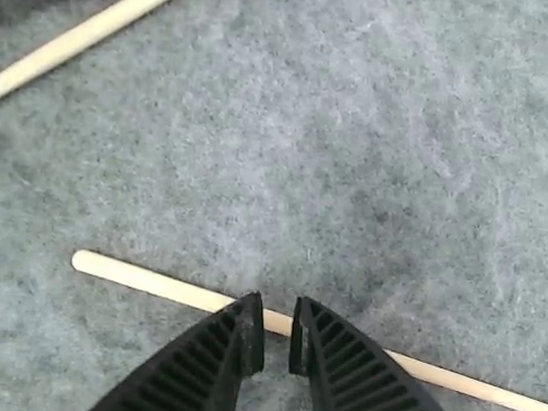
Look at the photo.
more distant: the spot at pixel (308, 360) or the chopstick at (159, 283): the chopstick at (159, 283)
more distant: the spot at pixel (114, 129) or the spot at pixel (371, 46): the spot at pixel (371, 46)
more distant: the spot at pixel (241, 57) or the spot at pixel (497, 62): the spot at pixel (497, 62)
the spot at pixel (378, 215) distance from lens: 16.7 centimetres
